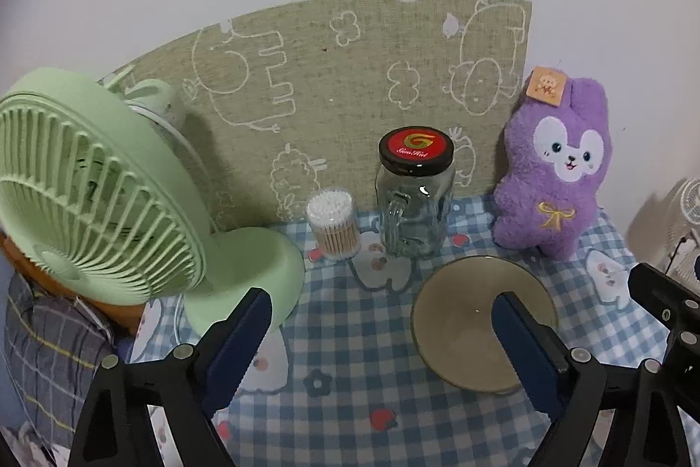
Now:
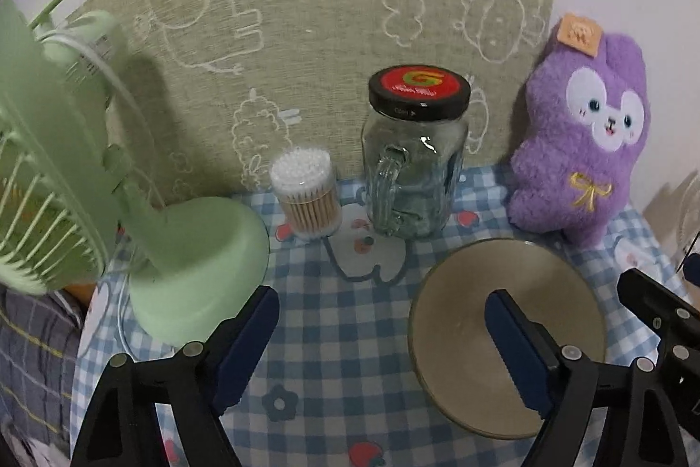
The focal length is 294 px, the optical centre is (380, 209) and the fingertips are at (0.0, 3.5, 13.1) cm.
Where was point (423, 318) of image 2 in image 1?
[422, 315]
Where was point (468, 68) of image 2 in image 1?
[456, 122]
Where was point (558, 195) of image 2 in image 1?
[529, 220]
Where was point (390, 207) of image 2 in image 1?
[398, 235]
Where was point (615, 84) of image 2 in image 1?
[576, 126]
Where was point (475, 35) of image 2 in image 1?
[460, 95]
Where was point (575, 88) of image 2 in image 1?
[541, 134]
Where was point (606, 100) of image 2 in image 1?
[567, 141]
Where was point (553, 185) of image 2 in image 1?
[525, 212]
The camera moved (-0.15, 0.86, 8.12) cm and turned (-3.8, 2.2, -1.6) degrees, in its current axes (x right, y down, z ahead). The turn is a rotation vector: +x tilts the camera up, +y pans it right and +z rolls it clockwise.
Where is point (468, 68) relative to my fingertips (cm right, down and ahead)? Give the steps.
Same point in image 1: (456, 122)
Lens distortion: too large to triangulate
Estimated depth ≈ 24.2 cm
Right of the camera ≈ 8.2 cm
Down from the camera ≈ -13.1 cm
Offset = (right, down, depth) - fingertips = (8.2, -13.1, 24.2) - (0.0, 3.5, 13.1) = (8.2, -16.6, 11.1) cm
Between the fingers? no
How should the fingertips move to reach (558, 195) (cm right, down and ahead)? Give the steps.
Same point in image 1: (529, 220)
Lens distortion: too large to triangulate
Estimated depth ≈ 22.4 cm
Right of the camera ≈ 15.7 cm
Down from the camera ≈ -1.3 cm
Offset = (right, down, depth) - fingertips = (15.7, -1.3, 22.4) - (0.0, 3.5, 13.1) = (15.7, -4.8, 9.3) cm
Between the fingers? no
